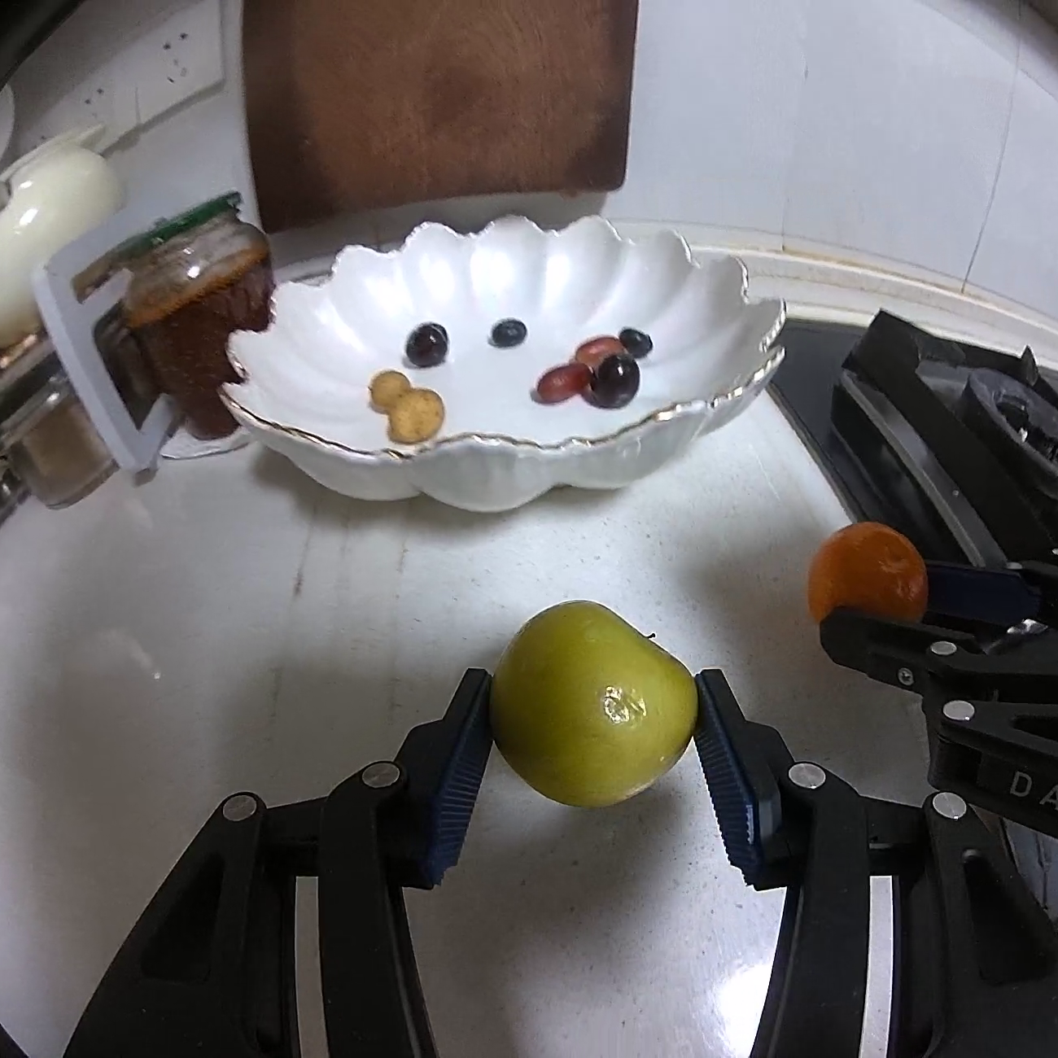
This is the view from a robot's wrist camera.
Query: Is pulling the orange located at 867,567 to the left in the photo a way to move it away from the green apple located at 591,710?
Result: No.
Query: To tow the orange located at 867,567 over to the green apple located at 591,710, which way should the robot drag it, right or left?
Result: Left.
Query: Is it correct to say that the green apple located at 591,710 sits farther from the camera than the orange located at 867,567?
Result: No.
